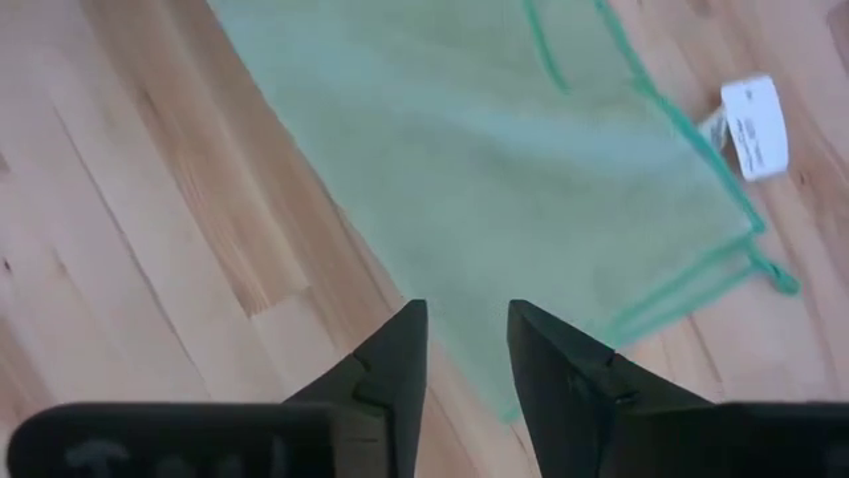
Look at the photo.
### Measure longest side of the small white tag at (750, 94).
I'd say 5 centimetres.

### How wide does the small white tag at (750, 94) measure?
The small white tag at (750, 94): about 3 centimetres.

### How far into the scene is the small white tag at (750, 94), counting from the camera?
The camera is 23 centimetres from the small white tag at (750, 94).

